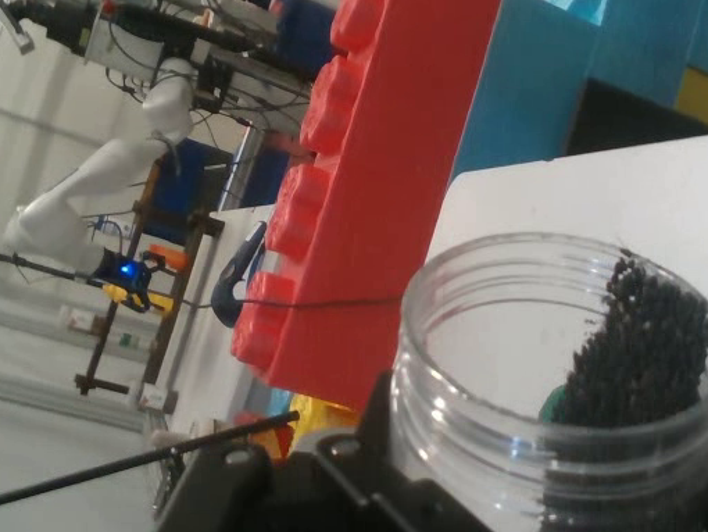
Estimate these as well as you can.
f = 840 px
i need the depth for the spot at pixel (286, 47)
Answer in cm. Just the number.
242.5
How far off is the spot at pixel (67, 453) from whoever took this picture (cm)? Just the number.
207.6
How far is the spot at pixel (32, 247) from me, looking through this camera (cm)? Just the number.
148.5
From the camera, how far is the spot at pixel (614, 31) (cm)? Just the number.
107.9
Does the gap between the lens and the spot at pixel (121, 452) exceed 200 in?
no
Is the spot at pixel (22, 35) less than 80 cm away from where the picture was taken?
no
